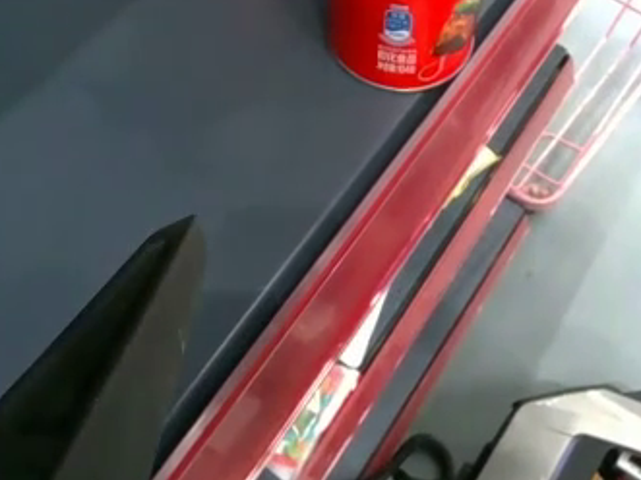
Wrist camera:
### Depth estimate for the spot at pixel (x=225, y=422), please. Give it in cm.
about 22.8 cm

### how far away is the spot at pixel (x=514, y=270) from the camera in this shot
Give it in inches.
about 48.6 in

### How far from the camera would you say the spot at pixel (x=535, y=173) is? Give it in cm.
about 124.3 cm

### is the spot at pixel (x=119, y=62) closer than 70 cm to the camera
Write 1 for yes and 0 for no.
1

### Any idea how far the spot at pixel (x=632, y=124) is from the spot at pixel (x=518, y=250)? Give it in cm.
about 43.7 cm

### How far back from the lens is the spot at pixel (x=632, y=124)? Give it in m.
about 1.373 m

